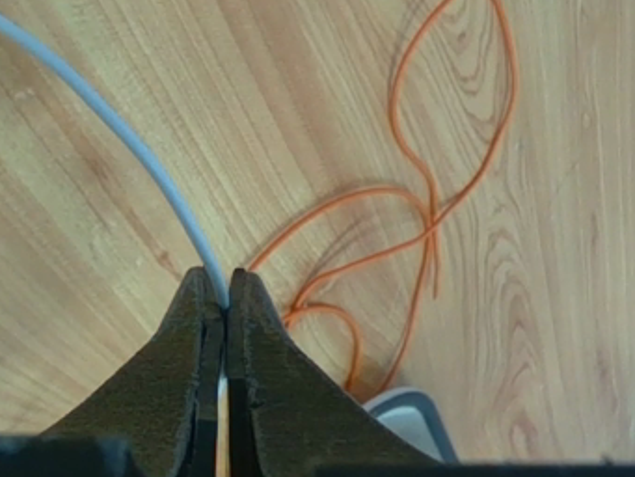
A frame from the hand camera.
The camera is separated from the spot at pixel (345, 133) by 10 in.
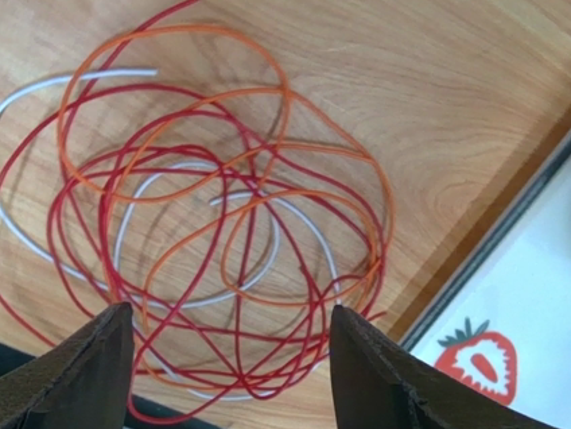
The camera is separated from the spot at pixel (450, 379) by 4 in.
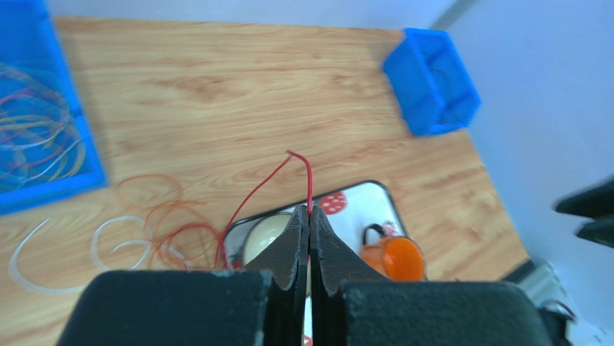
The camera is separated from the spot at pixel (594, 164) by 27 in.
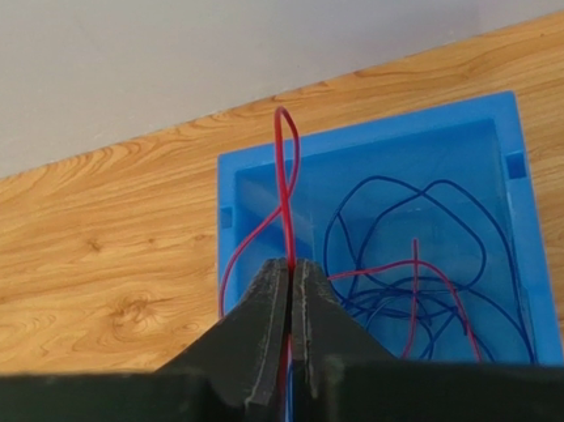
The camera is separated from the spot at pixel (560, 288) by 13 in.
